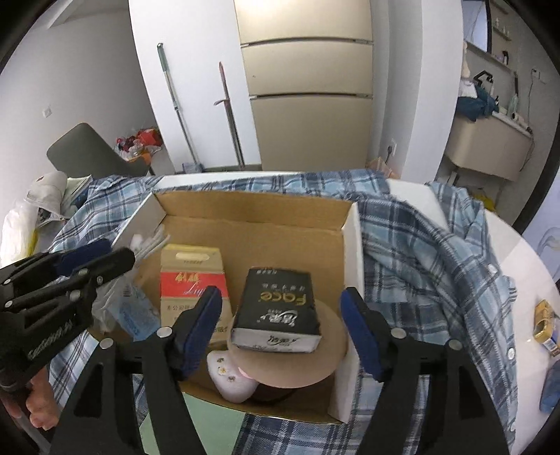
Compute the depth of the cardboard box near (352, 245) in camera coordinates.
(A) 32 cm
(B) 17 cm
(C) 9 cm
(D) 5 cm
(B) 17 cm
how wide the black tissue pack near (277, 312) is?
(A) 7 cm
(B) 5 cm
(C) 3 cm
(B) 5 cm
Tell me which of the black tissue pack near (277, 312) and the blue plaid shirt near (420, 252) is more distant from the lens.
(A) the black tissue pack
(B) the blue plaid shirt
(B) the blue plaid shirt
